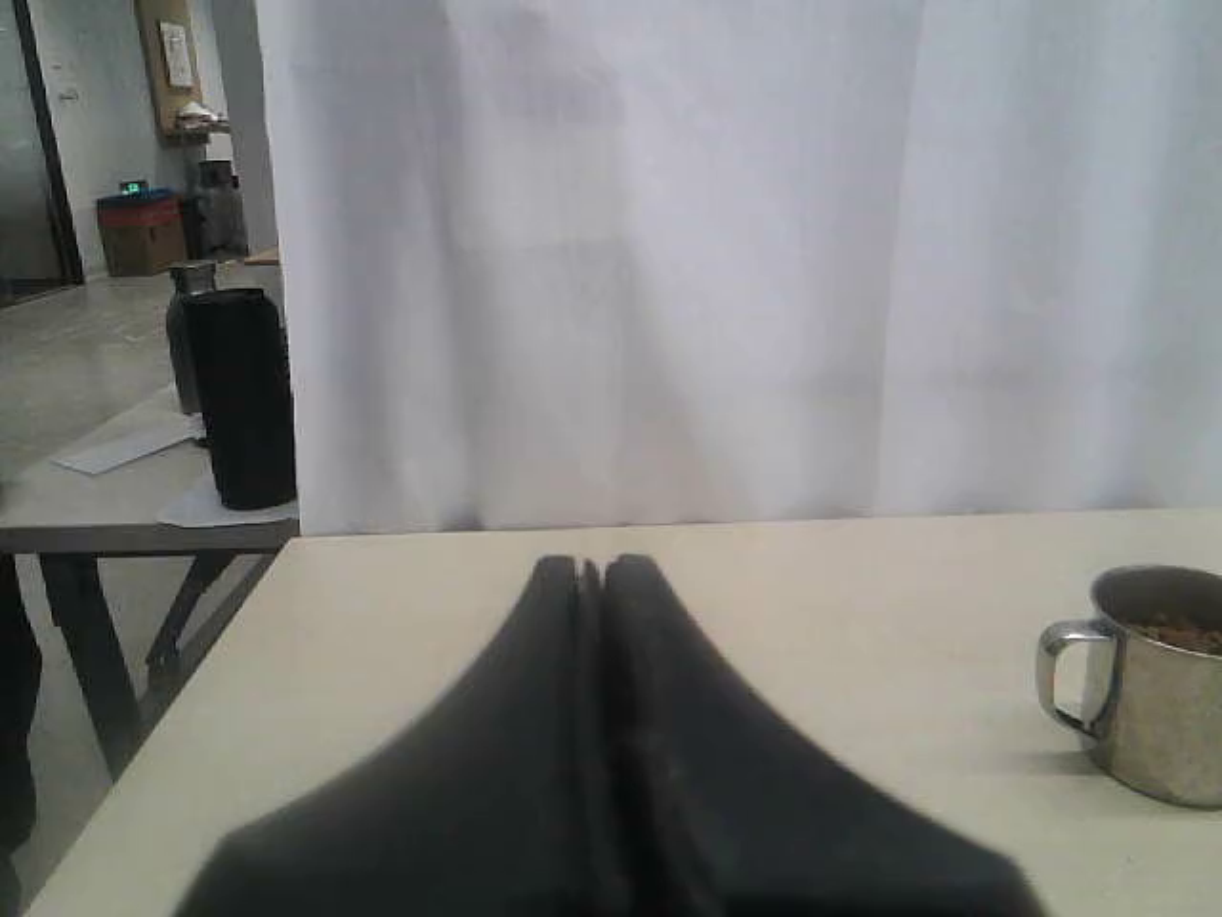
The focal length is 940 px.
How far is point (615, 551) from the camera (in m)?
0.678
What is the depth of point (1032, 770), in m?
0.441
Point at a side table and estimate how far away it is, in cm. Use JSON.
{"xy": [115, 505], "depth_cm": 84.0}
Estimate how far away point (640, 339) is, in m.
0.680
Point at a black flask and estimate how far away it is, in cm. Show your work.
Position in the image: (245, 392)
Endpoints: (227, 288), (254, 508)
Size in the image = sqrt((254 - 227)^2 + (508 - 288)^2) = 222 px
True size: about 18.7 cm
Depth = focal length * true size / size in the image = 940 * 18.7 / 222 = 79.2 cm
